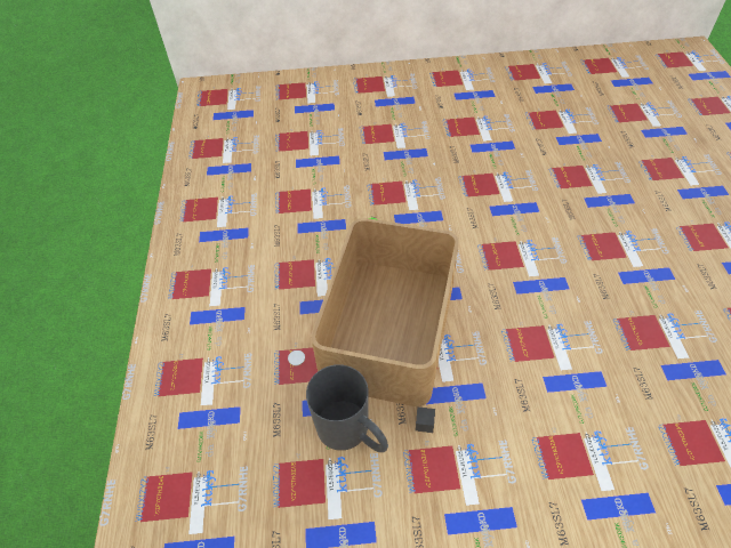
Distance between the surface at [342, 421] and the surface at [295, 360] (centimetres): 18cm
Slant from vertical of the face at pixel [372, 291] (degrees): 90 deg
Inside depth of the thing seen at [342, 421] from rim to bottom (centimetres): 9cm
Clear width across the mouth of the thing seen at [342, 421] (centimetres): 7cm
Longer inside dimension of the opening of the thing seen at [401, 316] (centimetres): 22cm
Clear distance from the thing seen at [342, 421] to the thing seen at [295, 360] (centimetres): 8cm
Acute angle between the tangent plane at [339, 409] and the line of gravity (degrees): 90 deg
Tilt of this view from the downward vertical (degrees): 38 deg
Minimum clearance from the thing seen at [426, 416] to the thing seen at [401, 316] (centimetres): 1cm
